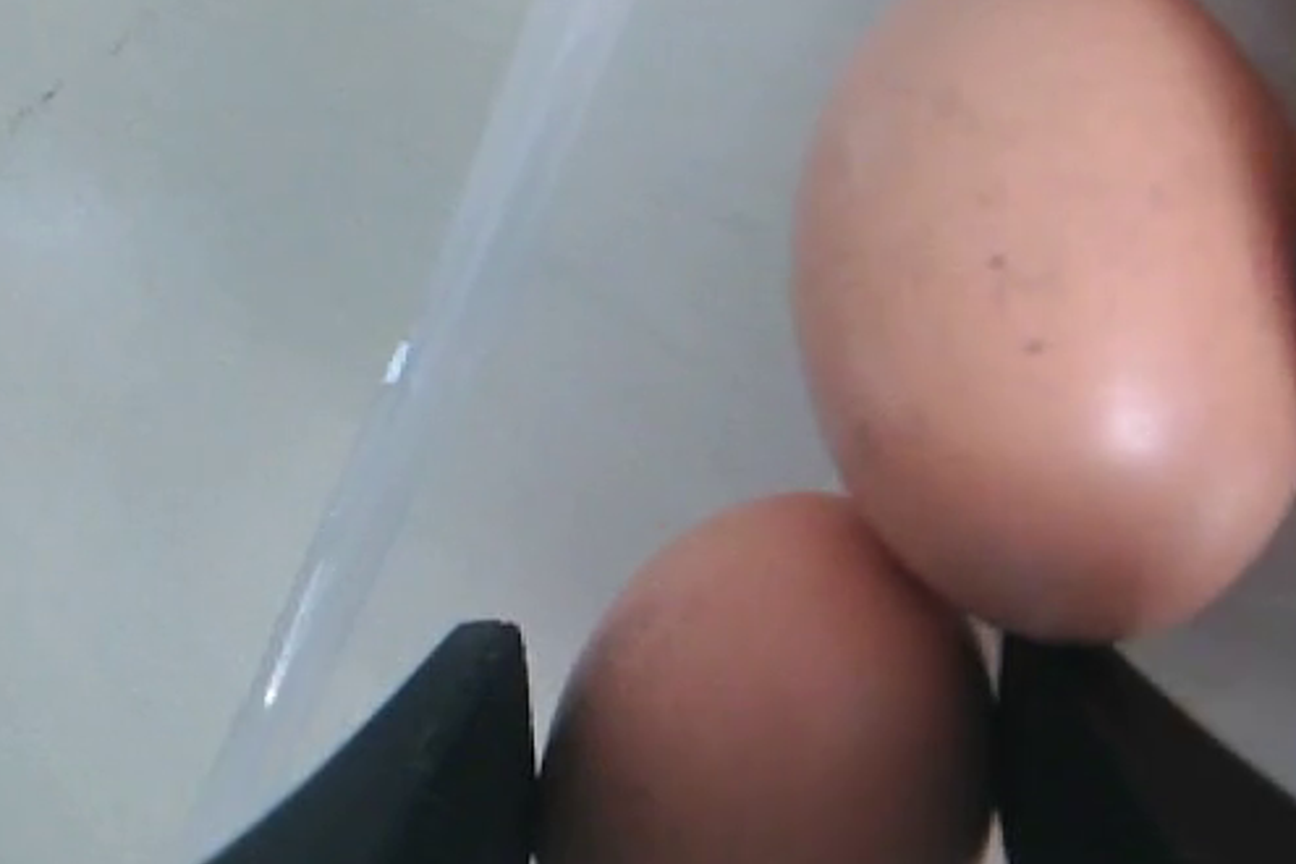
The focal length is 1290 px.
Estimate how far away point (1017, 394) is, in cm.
9.0
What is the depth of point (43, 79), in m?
0.299
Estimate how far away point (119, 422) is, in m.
0.268
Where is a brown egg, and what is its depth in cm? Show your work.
Position in the image: (763, 781)
Endpoints: (545, 763), (990, 763)
Size in the image = 990 - 545 = 445 px
Actual size ≈ 3.7 cm
Depth = focal length · actual size / size in the image = 1290 · 3.7 / 445 = 10.7 cm
